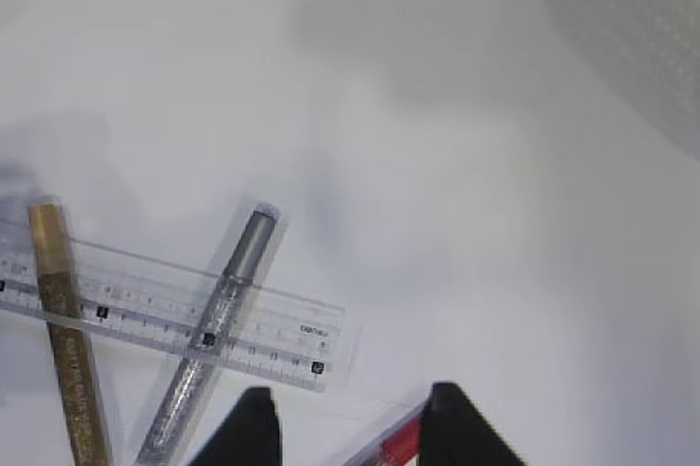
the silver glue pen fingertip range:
9 inches
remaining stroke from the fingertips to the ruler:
8 inches
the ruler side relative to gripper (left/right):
left
